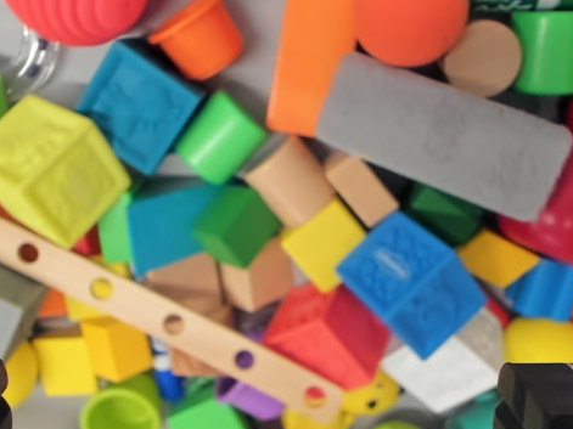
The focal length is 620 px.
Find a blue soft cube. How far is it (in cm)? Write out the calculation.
Pixel: (402, 271)
Edges: (367, 235), (460, 328)
Size in pixels = sqrt((460 - 367)^2 + (328 - 235)^2) = 132 px
Real size ≈ 7.5 cm
Depth = focal length * real size / size in pixels = 620 * 7.5 / 132 = 35.2 cm
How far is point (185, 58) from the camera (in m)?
0.348
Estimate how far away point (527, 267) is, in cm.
38.2
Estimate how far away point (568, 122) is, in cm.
37.9
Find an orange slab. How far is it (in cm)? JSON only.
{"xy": [318, 24], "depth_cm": 35.9}
